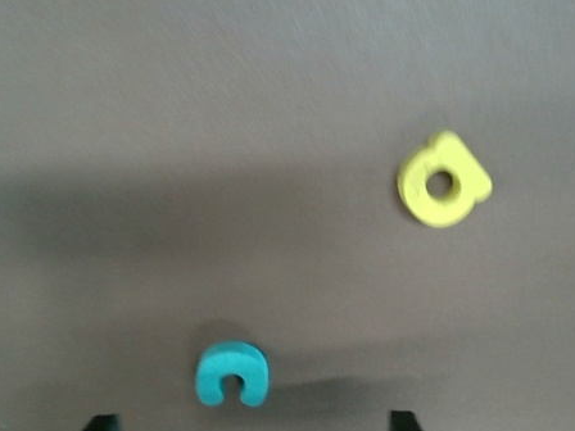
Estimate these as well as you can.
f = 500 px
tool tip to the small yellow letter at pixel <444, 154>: 0.11 m.
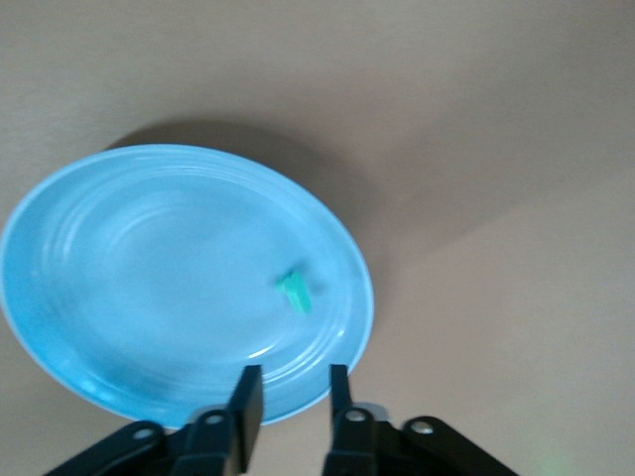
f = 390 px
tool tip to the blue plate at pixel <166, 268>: 0.11 m.
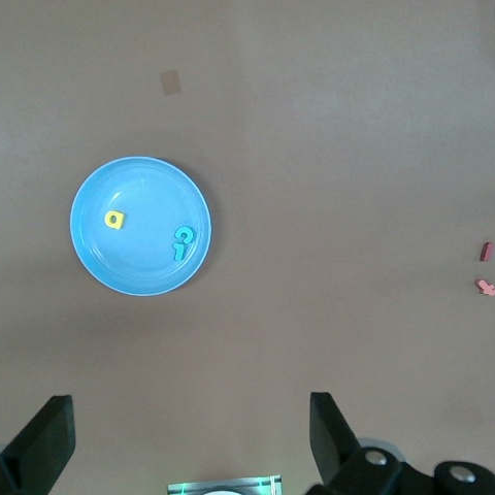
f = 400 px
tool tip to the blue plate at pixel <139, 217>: 0.44 m.
